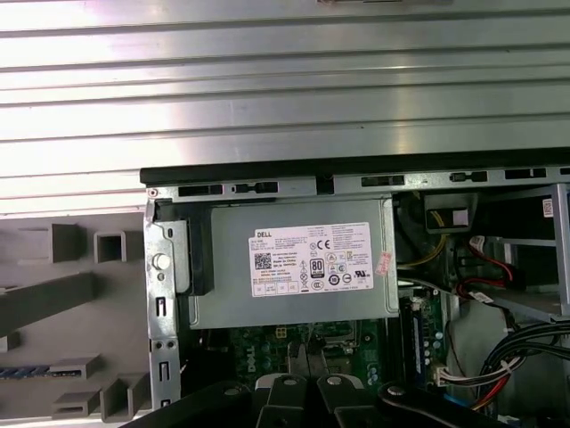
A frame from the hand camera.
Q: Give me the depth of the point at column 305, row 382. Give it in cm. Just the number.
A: 10.6
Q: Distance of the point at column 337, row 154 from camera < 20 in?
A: yes
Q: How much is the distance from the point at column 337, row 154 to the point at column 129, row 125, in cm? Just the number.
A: 23.1
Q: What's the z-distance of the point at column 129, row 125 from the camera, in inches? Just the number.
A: 15.1
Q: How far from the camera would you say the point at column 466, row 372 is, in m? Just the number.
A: 0.369
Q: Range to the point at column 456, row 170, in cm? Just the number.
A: 21.9
